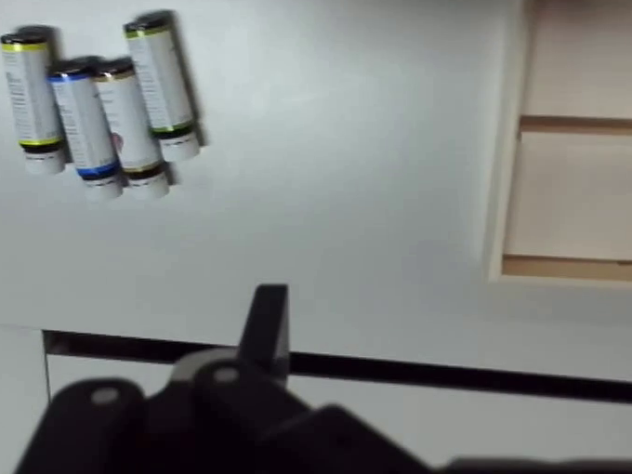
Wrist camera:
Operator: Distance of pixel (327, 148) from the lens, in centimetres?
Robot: 40.9 centimetres
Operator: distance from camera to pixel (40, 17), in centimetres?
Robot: 38.5 centimetres
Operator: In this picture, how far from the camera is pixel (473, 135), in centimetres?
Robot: 40.3 centimetres
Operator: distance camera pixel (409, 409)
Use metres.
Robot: 0.482 metres
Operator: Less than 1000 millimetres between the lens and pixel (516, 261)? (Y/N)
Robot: Y
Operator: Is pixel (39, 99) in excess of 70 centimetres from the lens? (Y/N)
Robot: N
